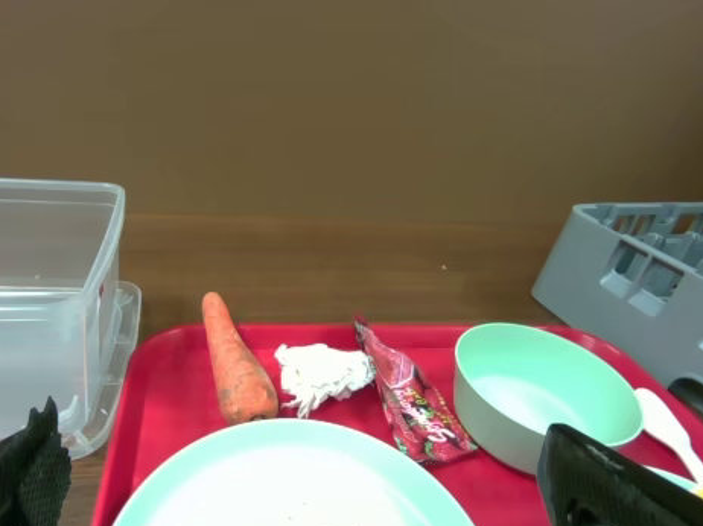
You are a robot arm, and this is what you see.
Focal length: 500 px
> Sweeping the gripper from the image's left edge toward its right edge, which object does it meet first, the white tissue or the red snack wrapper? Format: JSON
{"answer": "the white tissue"}
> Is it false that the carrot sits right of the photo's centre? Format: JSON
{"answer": "yes"}
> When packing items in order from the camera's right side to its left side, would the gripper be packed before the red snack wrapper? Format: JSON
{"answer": "no"}
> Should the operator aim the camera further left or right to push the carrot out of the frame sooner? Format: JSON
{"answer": "right"}
